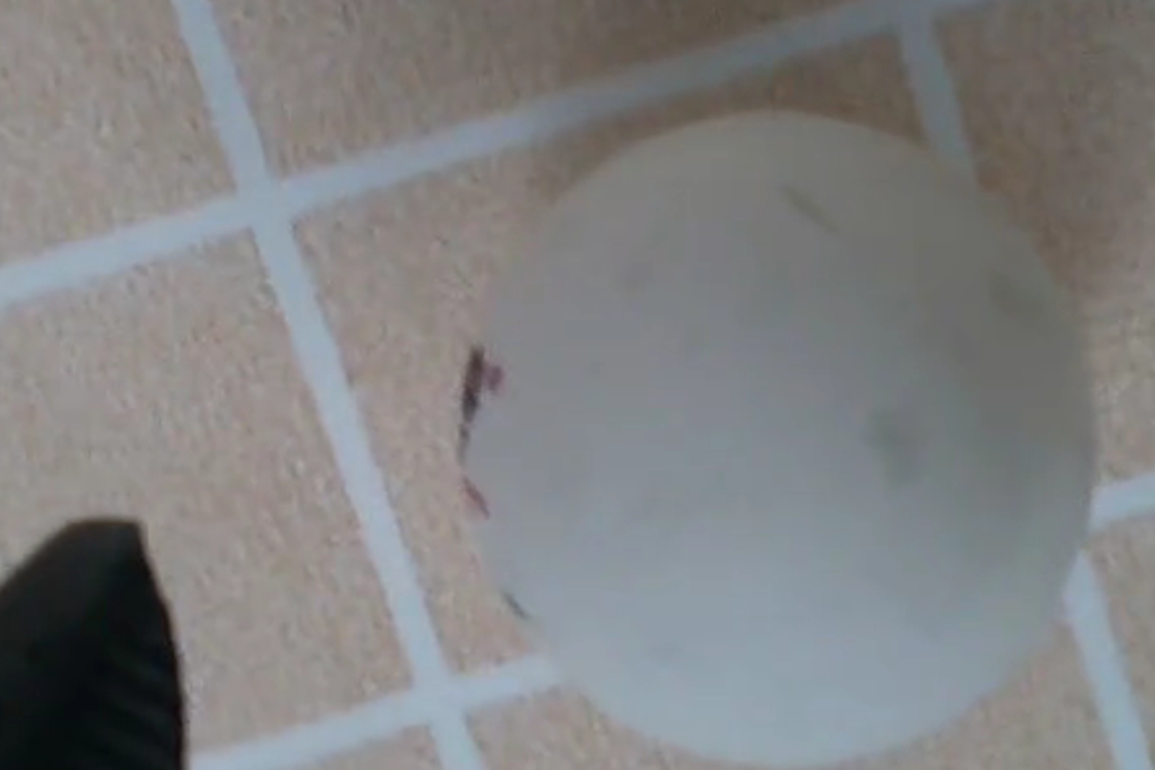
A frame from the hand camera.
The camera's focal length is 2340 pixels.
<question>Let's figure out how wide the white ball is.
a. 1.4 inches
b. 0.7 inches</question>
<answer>a</answer>
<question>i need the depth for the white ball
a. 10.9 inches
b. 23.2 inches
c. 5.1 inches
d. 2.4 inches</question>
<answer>c</answer>
